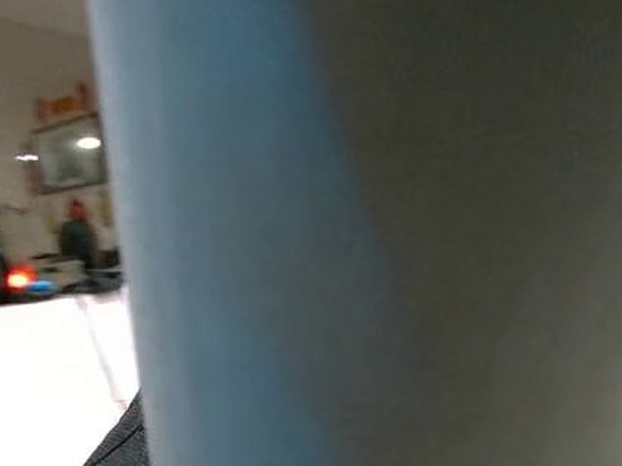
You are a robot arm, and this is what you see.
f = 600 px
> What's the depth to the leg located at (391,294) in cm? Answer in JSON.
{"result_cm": 4.4}
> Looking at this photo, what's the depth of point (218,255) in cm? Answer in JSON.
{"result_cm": 4.6}
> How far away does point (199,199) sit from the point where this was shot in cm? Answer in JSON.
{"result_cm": 4.6}
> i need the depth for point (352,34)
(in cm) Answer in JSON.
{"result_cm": 4.0}
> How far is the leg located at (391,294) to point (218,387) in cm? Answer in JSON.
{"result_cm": 1.7}
